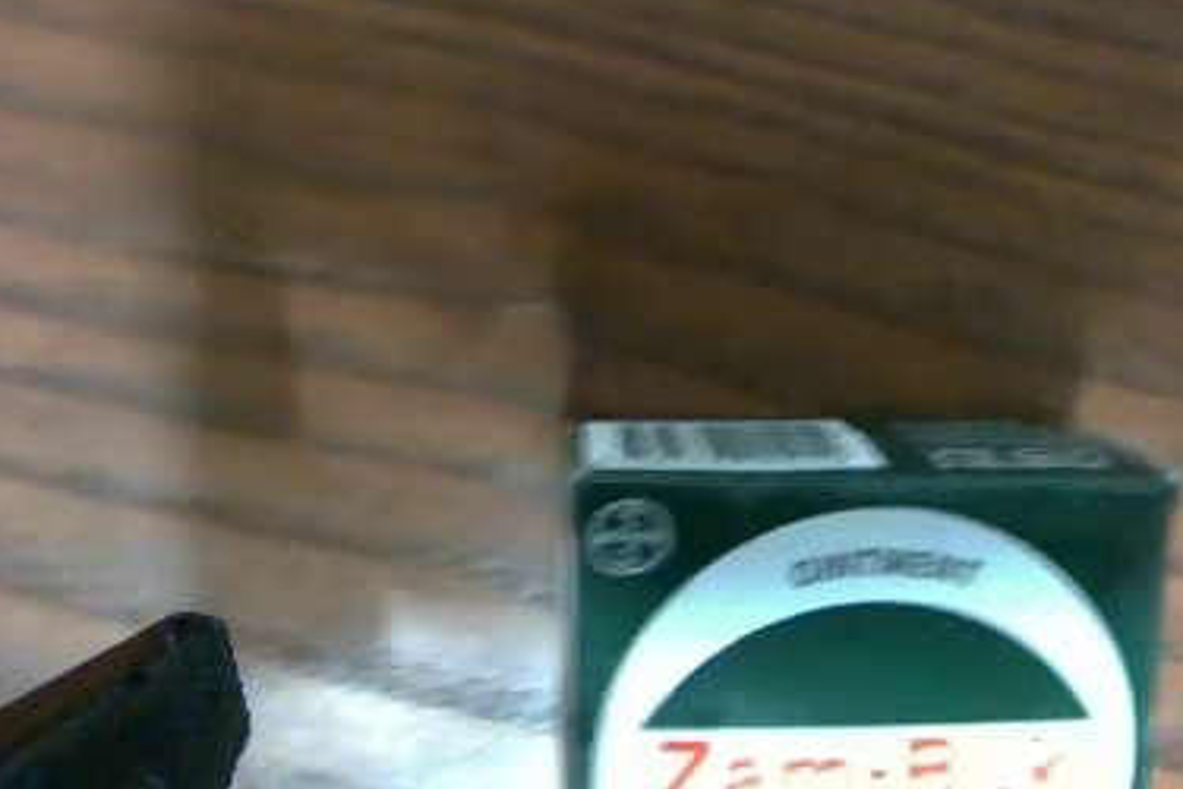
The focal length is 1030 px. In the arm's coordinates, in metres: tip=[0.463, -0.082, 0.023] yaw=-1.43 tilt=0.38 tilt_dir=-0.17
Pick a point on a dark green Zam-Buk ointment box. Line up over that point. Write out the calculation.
Dark green Zam-Buk ointment box: pixel (872, 588)
Where the gripper would land: (685, 635)
Gap right in the picture ≈ 0.019 m
Gap up in the picture ≈ 0.003 m
Picture right, in the arm's axes = (cos(yaw), sin(yaw)) = (cos(-1.43), sin(-1.43)) = (0.140, -0.990)
Picture up, in the arm's axes = (-sin(yaw), cos(yaw)) = (0.990, 0.140)
Move = gap right * picture right + gap up * picture up = 0.019 * (0.140, -0.990) + 0.003 * (0.990, 0.140) = (0.006, -0.018) m
New position = tip + move = (0.463, -0.082) + (0.006, -0.018) = (0.469, -0.100) m
Length of the move = sqrt(0.006^2 + (-0.018)^2) = 0.019 m
Lined up to begin with (within 0.02 m)? 0.019 < 0.02, so yes
